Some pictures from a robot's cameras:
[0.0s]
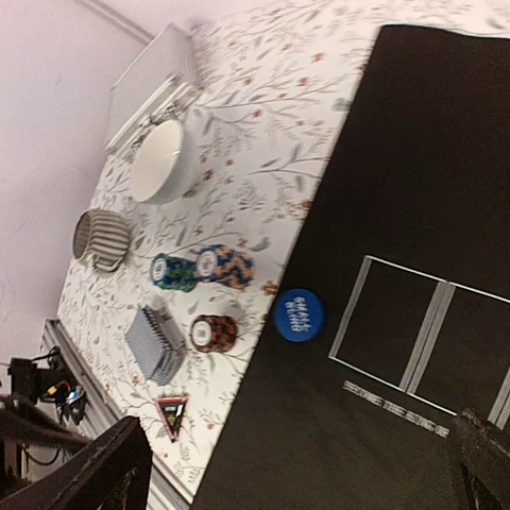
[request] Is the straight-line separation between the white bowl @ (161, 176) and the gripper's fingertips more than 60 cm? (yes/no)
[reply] No
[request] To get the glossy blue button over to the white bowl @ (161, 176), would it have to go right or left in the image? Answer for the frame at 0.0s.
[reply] Left
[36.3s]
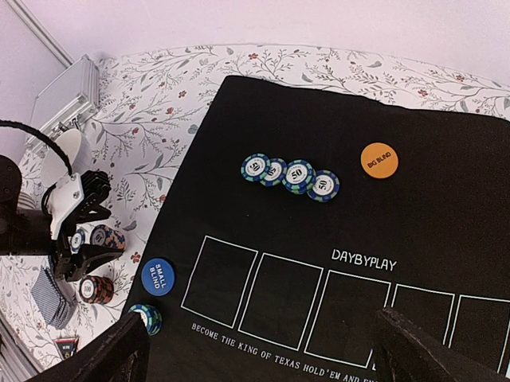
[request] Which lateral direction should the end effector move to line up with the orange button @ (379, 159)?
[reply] Right
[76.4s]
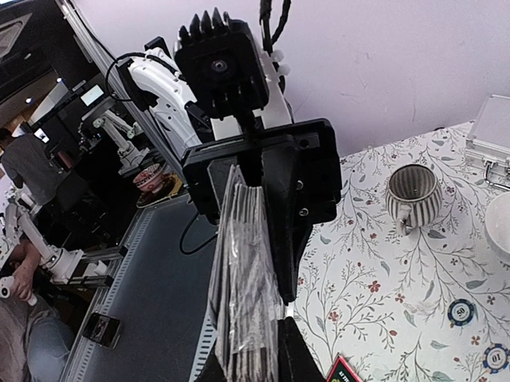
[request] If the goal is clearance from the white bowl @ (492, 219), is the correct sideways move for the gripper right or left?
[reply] Left
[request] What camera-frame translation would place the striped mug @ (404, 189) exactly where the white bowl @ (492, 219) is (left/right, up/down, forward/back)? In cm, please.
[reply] 8.7 cm right; 4.4 cm down; 13.1 cm back
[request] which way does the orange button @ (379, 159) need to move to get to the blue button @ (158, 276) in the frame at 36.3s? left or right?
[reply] Left
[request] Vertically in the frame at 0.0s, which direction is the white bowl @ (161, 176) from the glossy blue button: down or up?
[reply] Up
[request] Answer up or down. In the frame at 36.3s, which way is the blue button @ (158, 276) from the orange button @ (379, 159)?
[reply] Down
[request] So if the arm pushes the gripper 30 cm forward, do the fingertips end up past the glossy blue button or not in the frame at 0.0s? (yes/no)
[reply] Yes
